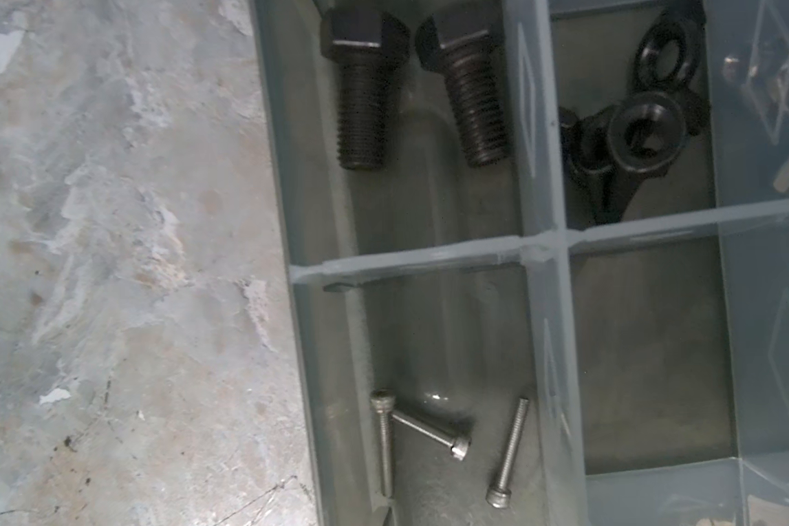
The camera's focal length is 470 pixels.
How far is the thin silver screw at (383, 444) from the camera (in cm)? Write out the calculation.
Real size ≈ 3.5 cm
Opposite edges: (383, 390), (383, 495)
Size in the image = 495 − 390 = 105 px
Depth = focal length × real size / size in the image = 470 × 3.5 / 105 = 15.7 cm
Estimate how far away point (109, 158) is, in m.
0.162
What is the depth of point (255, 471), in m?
0.169
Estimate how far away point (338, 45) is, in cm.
13.7
